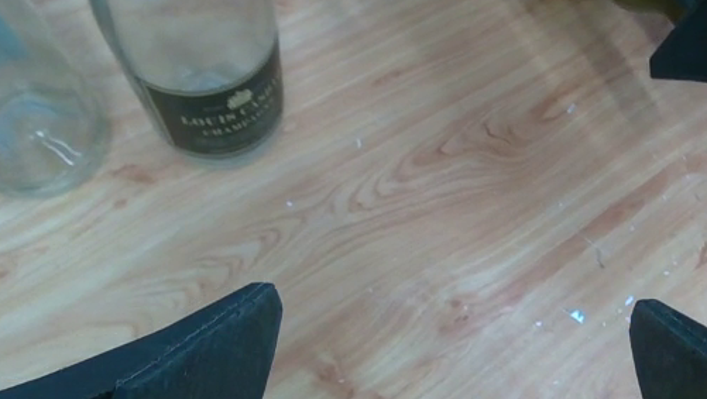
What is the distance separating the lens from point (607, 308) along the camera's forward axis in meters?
0.399

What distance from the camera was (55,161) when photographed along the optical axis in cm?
38.1

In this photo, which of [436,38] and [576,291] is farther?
[436,38]

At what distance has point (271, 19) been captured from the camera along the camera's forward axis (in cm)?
32.6

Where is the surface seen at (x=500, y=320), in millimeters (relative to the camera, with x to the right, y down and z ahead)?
(98, 81, 393)

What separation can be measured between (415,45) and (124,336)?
27.9 cm

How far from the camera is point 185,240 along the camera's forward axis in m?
0.403

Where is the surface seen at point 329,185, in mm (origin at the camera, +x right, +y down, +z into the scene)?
(-14, -9, 420)

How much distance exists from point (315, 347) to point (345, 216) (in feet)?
0.288

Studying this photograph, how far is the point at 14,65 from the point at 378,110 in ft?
0.706

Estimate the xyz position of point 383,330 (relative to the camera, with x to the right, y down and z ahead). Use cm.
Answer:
(2.0, 8.4, 38.8)

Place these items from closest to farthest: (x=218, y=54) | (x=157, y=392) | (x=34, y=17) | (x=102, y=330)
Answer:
(x=157, y=392)
(x=218, y=54)
(x=34, y=17)
(x=102, y=330)

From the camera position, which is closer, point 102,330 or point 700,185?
point 102,330

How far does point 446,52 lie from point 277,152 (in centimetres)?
14.9

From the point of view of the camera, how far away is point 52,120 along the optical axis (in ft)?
1.186

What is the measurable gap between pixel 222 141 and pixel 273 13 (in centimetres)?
8.5

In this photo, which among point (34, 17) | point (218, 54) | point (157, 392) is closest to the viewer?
point (157, 392)

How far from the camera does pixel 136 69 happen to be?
311 mm

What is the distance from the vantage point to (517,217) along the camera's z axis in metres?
0.419

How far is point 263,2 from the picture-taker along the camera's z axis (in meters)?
0.309

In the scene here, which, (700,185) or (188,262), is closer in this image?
(188,262)

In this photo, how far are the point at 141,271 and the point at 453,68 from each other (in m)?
0.256

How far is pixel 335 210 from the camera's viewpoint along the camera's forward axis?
414 millimetres
